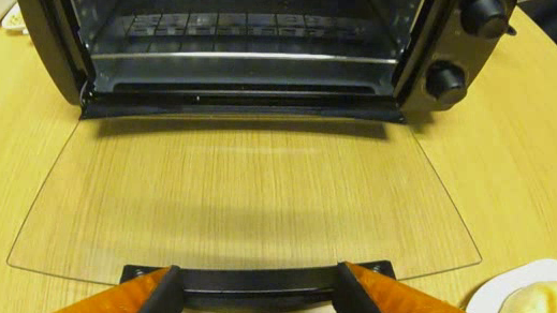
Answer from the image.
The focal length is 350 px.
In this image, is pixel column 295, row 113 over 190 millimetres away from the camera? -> yes
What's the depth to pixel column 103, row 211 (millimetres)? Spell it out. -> two hundred fifteen millimetres
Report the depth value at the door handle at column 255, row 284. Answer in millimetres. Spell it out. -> one hundred sixty-four millimetres
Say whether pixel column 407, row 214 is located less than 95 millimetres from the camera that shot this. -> no
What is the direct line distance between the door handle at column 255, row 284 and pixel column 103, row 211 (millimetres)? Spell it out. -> one hundred twenty-four millimetres
